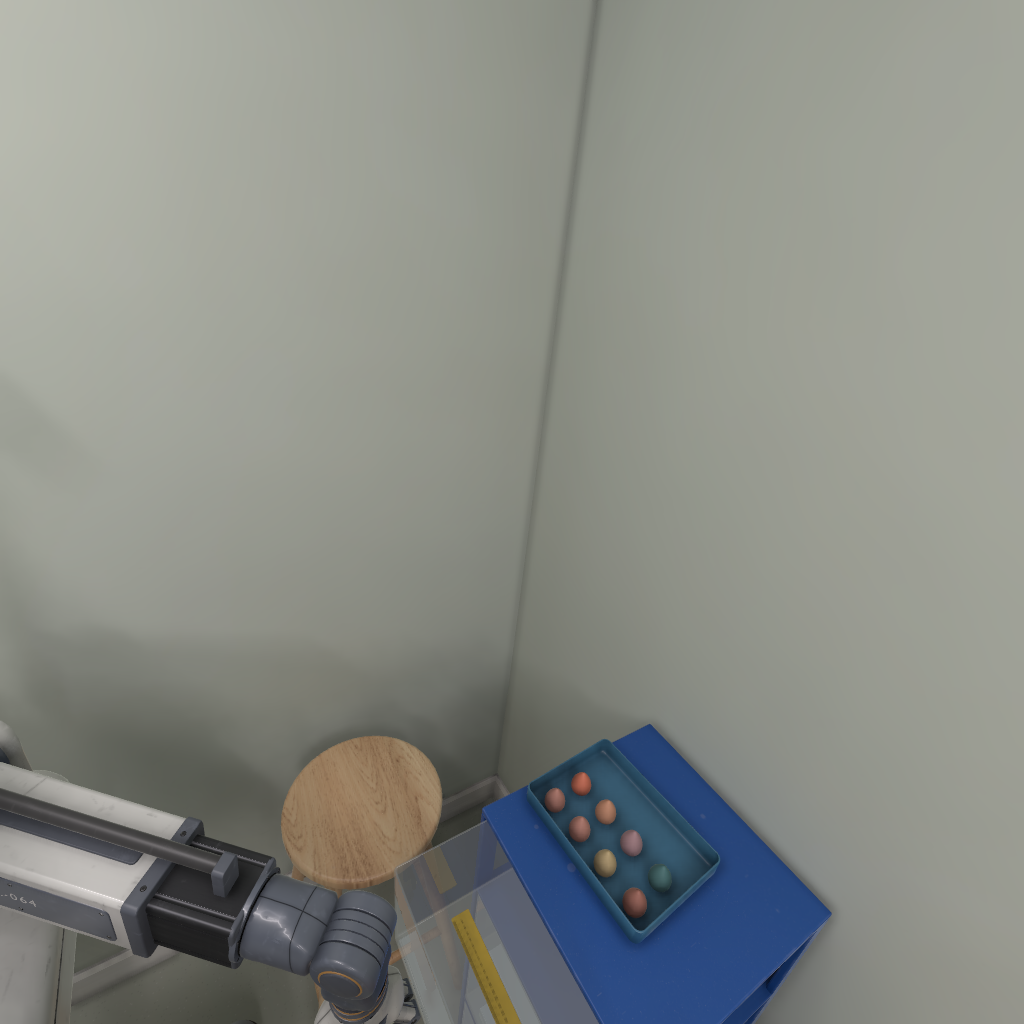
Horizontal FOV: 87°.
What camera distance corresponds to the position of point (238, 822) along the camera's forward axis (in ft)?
4.294

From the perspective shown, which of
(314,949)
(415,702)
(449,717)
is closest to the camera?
(314,949)

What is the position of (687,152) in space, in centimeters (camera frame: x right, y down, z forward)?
(26.3, -53.9, 80.1)

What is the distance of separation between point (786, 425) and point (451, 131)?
0.707 meters

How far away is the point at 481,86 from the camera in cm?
86.6

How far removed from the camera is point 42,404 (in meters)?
0.758

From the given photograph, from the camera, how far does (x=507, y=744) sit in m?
1.712

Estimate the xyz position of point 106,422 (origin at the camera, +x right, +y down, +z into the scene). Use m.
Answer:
(-0.613, -0.135, 0.807)

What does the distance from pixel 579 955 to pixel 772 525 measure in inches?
25.69

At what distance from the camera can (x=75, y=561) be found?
34.21 inches

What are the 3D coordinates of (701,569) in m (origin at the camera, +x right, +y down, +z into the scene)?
(0.324, 0.098, 0.913)

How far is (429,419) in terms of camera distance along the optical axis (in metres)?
1.087

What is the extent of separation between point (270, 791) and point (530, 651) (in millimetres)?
733

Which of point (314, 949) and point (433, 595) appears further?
point (433, 595)

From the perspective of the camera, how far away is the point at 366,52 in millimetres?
770

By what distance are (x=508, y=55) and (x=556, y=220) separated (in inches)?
10.27

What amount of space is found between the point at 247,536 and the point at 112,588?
0.225 metres

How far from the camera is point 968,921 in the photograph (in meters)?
0.650

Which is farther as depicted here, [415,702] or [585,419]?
[415,702]

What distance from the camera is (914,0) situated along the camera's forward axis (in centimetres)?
54.8

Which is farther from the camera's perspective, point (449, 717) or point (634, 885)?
point (449, 717)

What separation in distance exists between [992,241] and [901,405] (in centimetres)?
17.2

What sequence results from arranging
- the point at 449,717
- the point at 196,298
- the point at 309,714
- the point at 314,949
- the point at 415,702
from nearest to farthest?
the point at 314,949 < the point at 196,298 < the point at 309,714 < the point at 415,702 < the point at 449,717
